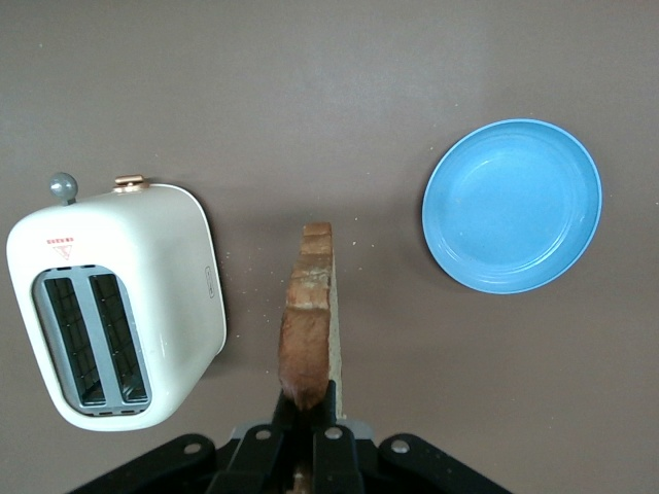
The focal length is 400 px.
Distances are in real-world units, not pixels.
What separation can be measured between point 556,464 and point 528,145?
1.466ft

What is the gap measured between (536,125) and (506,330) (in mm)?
253

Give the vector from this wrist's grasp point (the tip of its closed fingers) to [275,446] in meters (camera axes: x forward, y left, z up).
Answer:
(-0.052, 0.006, 0.007)

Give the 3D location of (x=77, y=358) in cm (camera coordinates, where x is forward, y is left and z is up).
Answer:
(38.6, 24.9, -10.5)

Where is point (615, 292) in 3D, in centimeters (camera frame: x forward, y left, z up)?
(49.0, -35.0, -5.1)

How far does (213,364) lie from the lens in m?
0.54

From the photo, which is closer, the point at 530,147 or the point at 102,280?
the point at 102,280

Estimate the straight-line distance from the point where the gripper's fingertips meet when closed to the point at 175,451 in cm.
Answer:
6.6

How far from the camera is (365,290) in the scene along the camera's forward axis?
50.6 centimetres

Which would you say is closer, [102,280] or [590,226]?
[102,280]

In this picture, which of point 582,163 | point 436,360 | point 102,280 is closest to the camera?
point 102,280

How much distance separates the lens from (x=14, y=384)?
0.57 metres

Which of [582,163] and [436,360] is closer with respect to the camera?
[582,163]

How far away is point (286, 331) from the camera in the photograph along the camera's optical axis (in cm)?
13.6

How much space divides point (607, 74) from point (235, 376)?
576mm

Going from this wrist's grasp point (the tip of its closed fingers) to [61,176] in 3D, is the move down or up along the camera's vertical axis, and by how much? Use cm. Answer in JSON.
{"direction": "up", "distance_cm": 12.6}

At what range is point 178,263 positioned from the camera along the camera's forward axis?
399mm

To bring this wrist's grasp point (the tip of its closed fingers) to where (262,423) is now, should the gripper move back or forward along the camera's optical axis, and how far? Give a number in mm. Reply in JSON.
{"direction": "back", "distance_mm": 40}

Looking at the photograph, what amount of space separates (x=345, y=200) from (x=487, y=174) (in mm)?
166

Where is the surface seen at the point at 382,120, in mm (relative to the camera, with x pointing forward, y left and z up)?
(452, -56, 148)

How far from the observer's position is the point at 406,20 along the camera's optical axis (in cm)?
42.5

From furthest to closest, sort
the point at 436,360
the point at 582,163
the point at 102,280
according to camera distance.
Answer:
the point at 436,360 → the point at 582,163 → the point at 102,280

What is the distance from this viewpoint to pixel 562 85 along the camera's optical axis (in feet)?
1.42

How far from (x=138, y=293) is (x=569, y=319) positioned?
0.50m

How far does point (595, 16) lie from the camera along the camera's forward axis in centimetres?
41.6

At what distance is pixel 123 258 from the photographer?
13.32 inches

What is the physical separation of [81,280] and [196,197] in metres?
0.17
